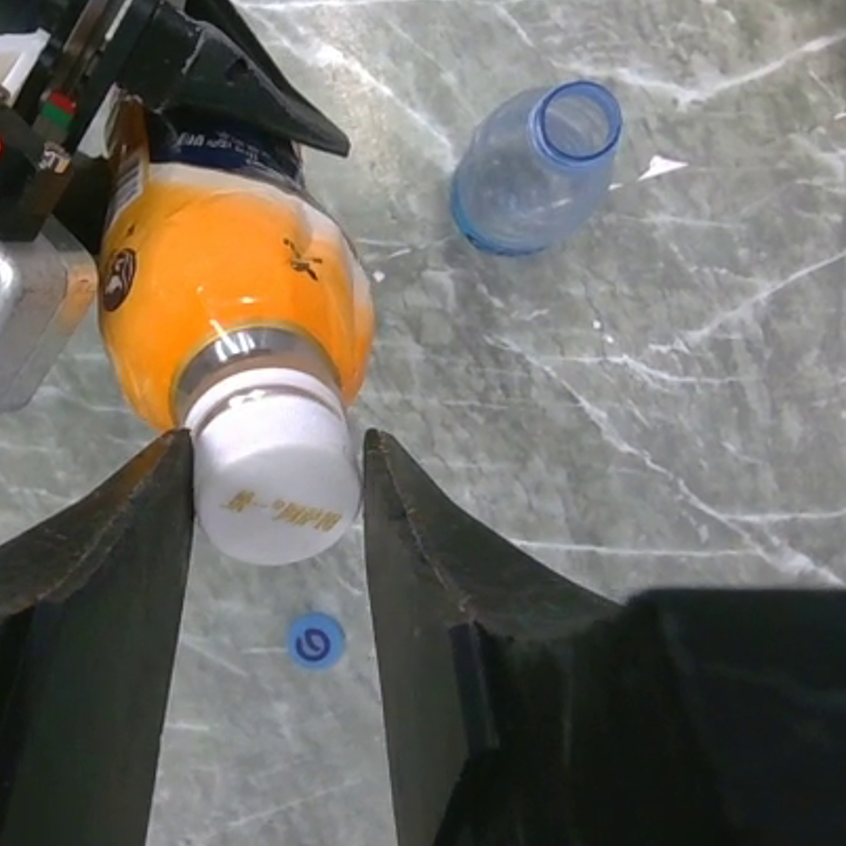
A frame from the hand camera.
Given the blue cap located at (312, 640) and the white cap located at (274, 464), the farther one from the lens is the blue cap.
Measured across, the blue cap located at (312, 640) comes to 1.3 inches.
The 3D distance between the blue cap located at (312, 640) and the white cap located at (274, 464) comes to 14.0 inches.
